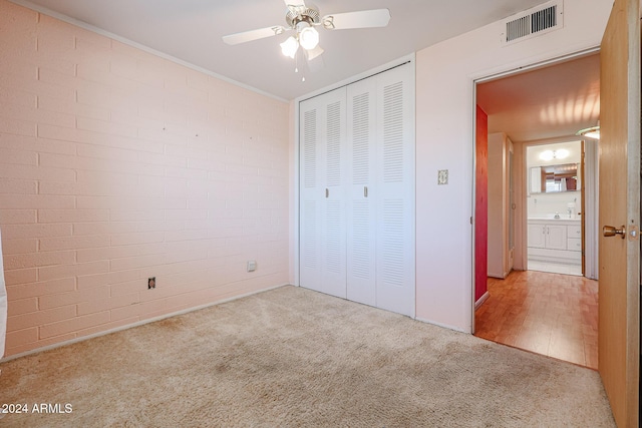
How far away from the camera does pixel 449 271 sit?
8.21ft

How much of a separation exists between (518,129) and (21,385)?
6.03 meters

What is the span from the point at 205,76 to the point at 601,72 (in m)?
3.26

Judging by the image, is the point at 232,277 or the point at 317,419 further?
the point at 232,277

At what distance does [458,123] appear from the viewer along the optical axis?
243 cm

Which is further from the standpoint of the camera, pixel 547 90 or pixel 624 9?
pixel 547 90

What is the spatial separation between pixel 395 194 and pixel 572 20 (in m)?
1.74

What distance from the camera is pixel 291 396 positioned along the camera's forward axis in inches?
62.9

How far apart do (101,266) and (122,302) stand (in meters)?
0.37

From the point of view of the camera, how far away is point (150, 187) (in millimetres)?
2650

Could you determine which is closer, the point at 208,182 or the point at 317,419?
the point at 317,419

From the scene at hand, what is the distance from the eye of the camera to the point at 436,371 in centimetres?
184

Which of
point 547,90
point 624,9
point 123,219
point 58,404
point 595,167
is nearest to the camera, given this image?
point 624,9

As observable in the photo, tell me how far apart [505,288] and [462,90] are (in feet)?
9.59

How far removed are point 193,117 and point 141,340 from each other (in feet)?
6.92

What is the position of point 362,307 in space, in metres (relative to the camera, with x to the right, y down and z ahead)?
(0.45, 1.00, 3.06)

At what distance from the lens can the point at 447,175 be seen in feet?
8.20

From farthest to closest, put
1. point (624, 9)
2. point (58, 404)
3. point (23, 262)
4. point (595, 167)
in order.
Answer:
point (595, 167)
point (23, 262)
point (58, 404)
point (624, 9)

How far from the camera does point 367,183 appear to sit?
3.11 m

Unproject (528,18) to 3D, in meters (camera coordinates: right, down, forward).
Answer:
(1.51, -1.43, 2.08)

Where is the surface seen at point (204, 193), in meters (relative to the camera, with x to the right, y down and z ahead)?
(-1.24, -0.21, 3.04)

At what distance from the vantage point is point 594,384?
1.71m

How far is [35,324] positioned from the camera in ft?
6.81
